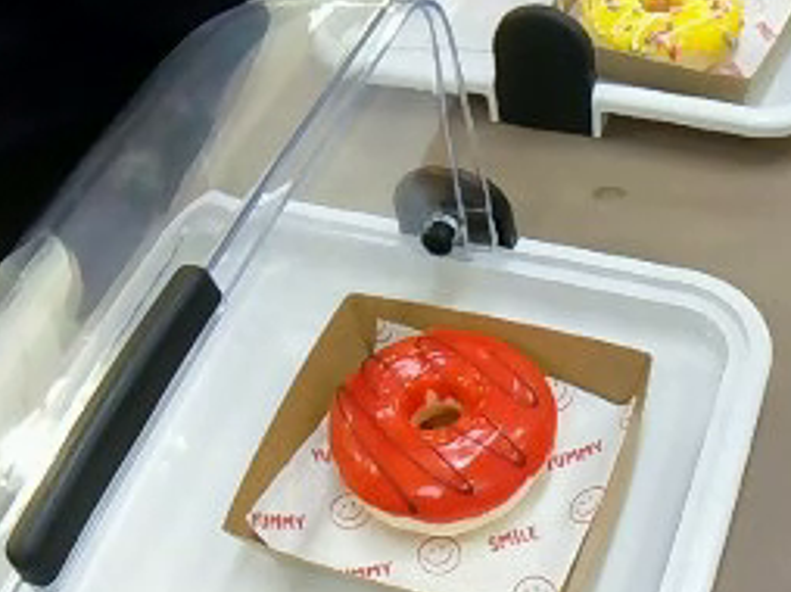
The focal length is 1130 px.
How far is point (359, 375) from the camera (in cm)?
47.0
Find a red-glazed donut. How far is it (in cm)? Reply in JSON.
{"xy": [440, 425], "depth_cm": 45.9}
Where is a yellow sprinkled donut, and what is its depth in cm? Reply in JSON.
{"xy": [671, 10], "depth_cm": 61.4}
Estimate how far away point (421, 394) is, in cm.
46.2
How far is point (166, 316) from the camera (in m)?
0.280
